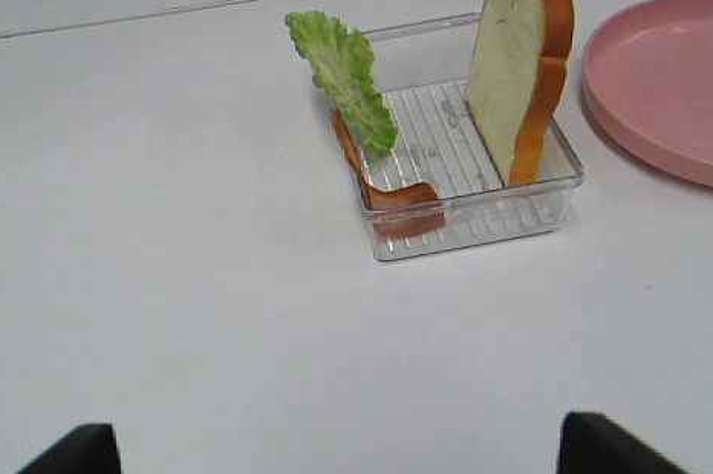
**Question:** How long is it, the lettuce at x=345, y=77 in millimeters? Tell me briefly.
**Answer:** Roughly 112 mm.

